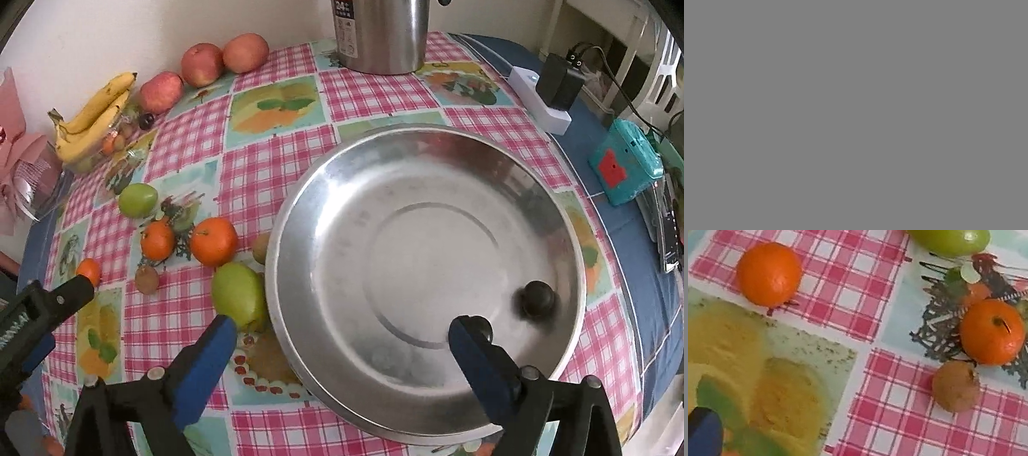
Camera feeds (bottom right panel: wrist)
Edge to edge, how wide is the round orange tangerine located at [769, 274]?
Close to 3.6 centimetres.
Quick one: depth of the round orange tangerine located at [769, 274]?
The depth is 18.7 centimetres.
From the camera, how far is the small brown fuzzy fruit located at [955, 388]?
17.8 centimetres, roughly.
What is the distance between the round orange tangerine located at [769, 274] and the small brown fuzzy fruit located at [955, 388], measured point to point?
roughly 11.1 centimetres
